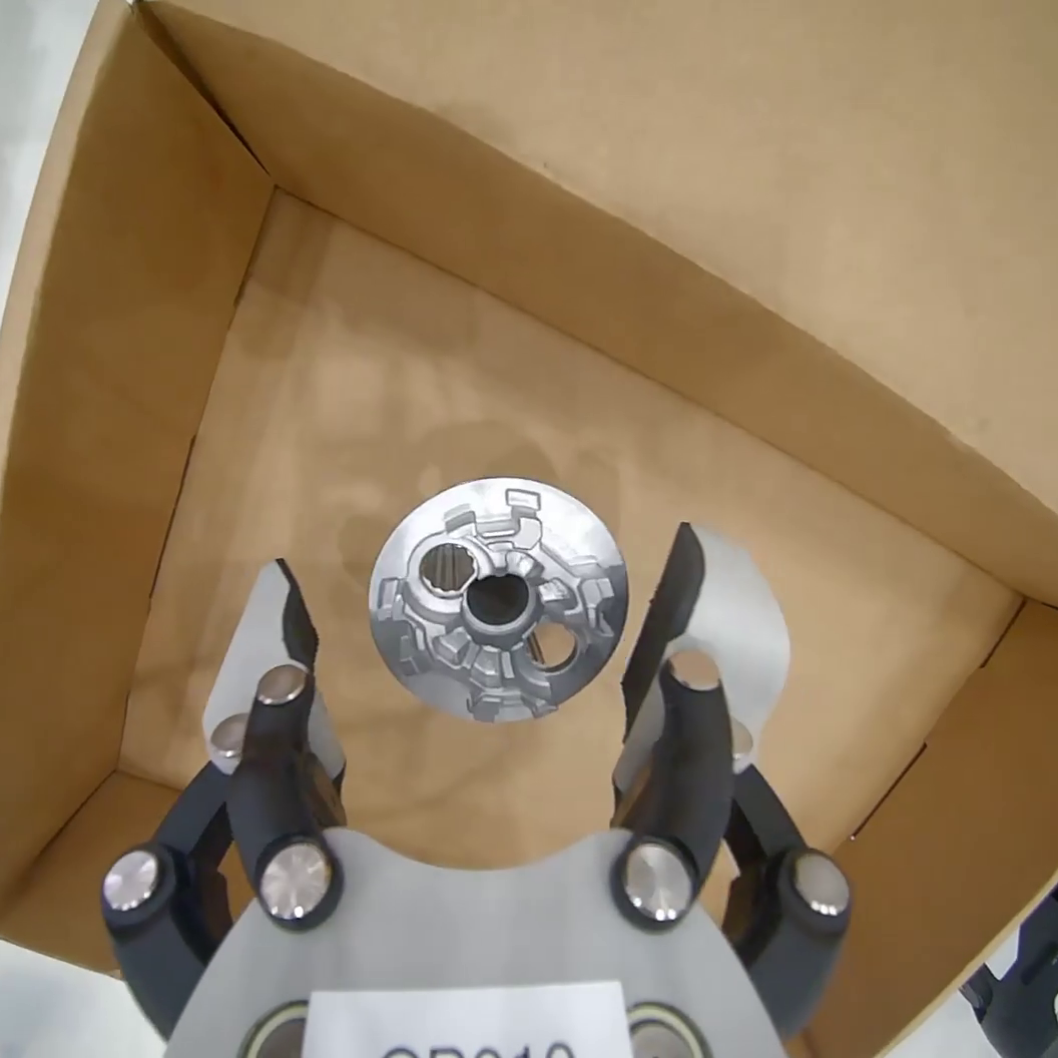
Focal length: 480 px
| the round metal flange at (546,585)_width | 6.7 centimetres |
